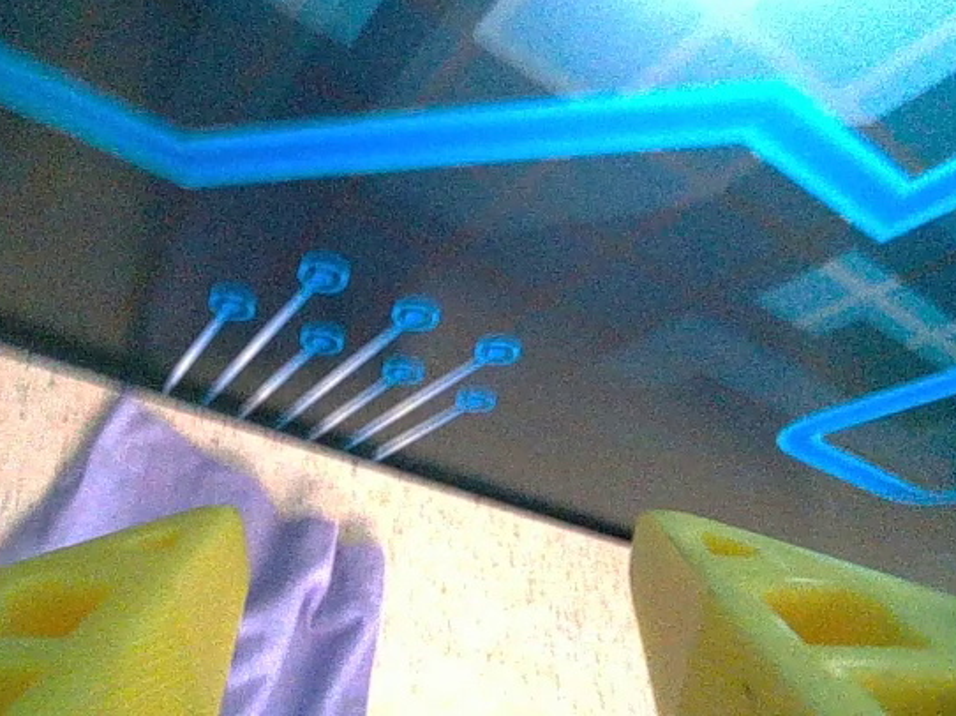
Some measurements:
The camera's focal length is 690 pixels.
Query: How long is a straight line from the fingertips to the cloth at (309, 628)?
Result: 236 mm.
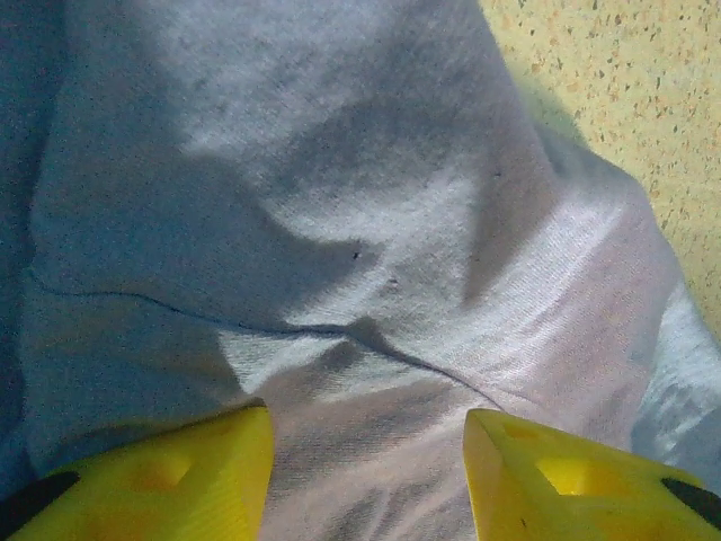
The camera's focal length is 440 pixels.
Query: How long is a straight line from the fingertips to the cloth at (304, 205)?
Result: 49 mm.
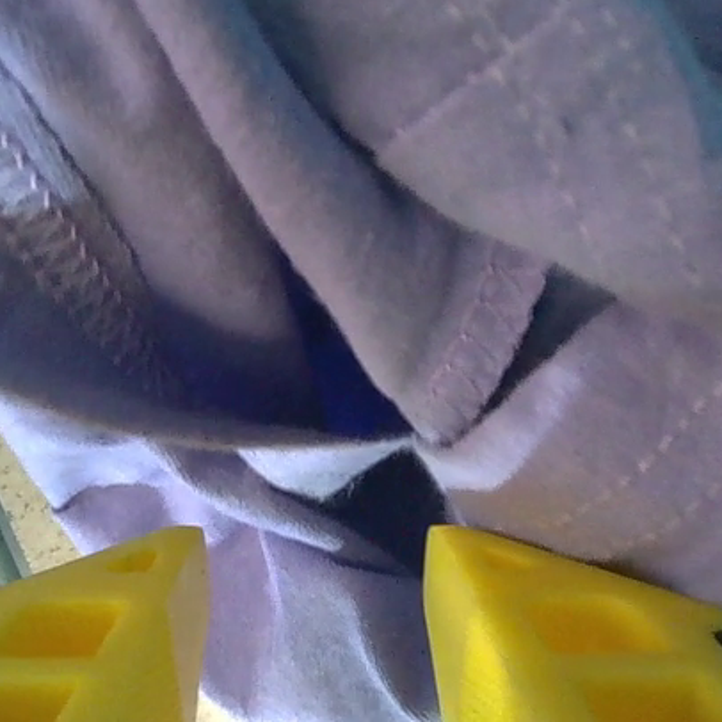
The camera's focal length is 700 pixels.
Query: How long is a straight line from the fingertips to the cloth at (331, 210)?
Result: 50 mm.
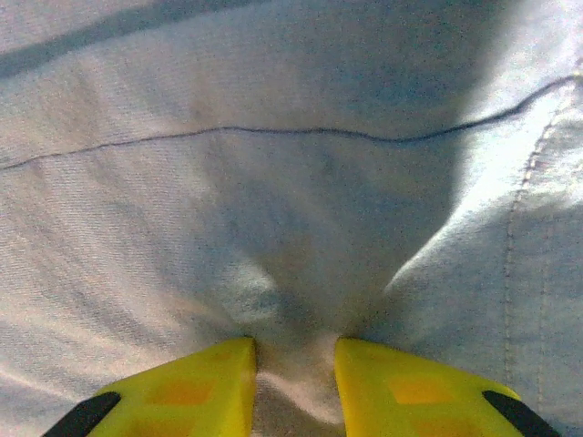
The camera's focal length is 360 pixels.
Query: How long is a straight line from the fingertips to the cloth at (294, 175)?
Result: 48 mm.
